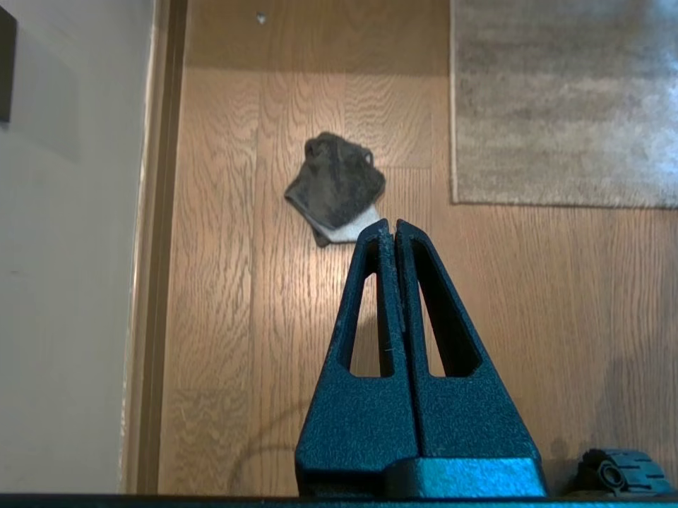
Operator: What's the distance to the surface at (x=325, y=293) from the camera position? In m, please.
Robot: About 0.656 m
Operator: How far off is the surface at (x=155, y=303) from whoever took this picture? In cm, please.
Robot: About 61.8 cm
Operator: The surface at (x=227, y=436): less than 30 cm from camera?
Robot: No
